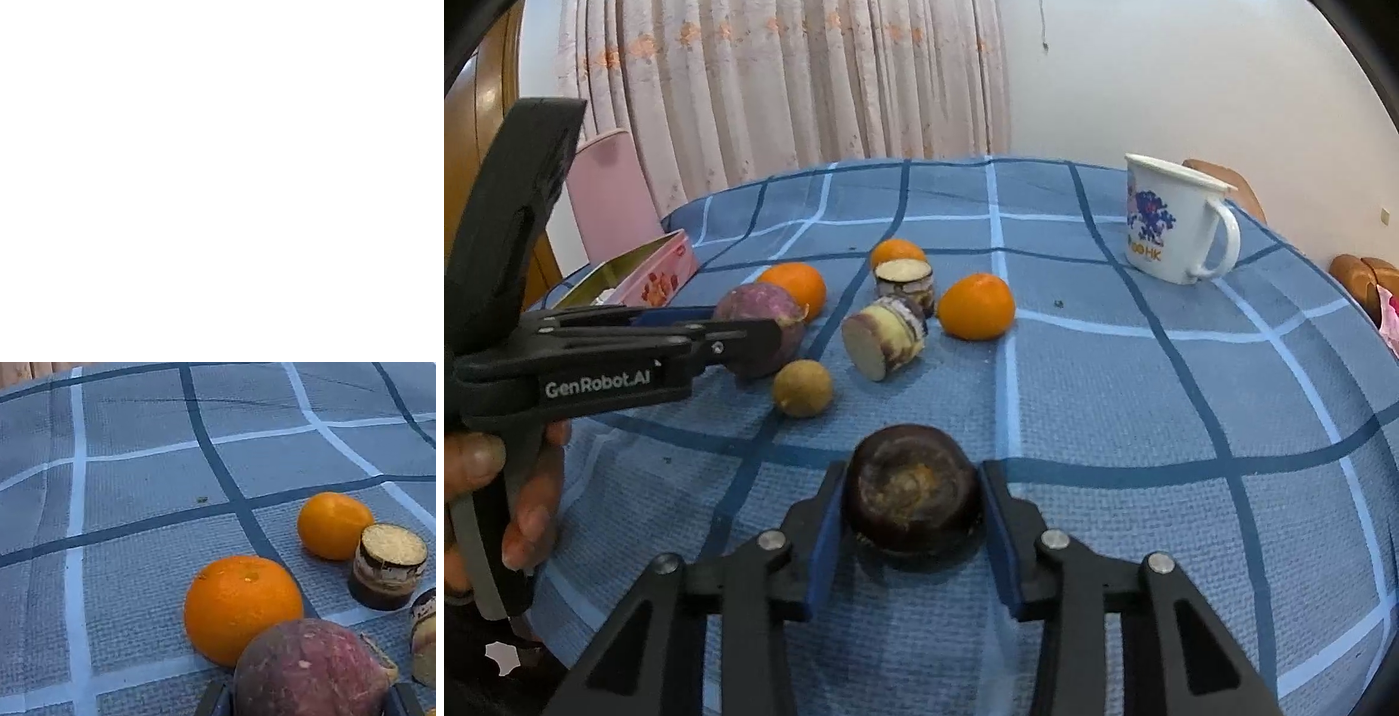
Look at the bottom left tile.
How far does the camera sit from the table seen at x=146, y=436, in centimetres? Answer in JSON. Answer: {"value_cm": 33.7}
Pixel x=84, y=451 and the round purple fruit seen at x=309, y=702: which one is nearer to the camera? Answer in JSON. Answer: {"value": "round purple fruit seen at x=309, y=702"}
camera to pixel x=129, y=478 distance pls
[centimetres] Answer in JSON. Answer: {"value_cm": 28.8}
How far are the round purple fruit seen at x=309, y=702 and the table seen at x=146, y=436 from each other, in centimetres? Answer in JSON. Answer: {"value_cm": 28.7}
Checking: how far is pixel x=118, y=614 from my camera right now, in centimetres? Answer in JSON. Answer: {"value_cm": 18.5}
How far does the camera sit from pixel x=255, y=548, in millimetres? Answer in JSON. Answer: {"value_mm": 219}
